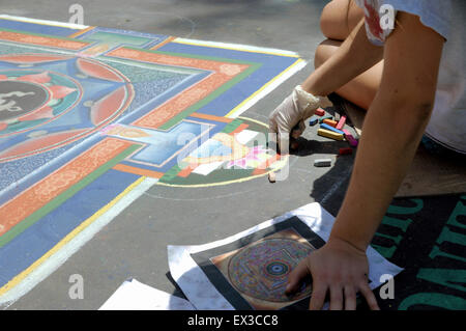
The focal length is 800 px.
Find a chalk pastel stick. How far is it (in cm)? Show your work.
Position in the image: (329, 134)
Edges: (317, 131), (342, 137)
Size in pixels = √((342 - 317)² + (137 - 131)²) = 26 px
True size ≈ 5.1 cm
Distance = focal length · true size / size in pixels = 800 · 5.1 / 26 = 156.9 cm
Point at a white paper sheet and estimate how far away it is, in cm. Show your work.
Position in the image: (215, 298)
Edges: (172, 273), (402, 269)
Size in pixels = √((402 - 172)² + (273 - 269)²) = 230 px
True size ≈ 36.2 cm
Distance = focal length · true size / size in pixels = 800 · 36.2 / 230 = 125.9 cm
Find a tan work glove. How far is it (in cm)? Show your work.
Position in the image: (292, 116)
Edges: (274, 141), (308, 92)
Size in pixels = √((308 - 274)² + (141 - 92)²) = 60 px
True size ≈ 11.5 cm
Distance = focal length · true size / size in pixels = 800 · 11.5 / 60 = 153.3 cm
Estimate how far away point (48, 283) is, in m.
1.260
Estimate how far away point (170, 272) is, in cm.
126.6
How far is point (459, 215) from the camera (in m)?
1.361
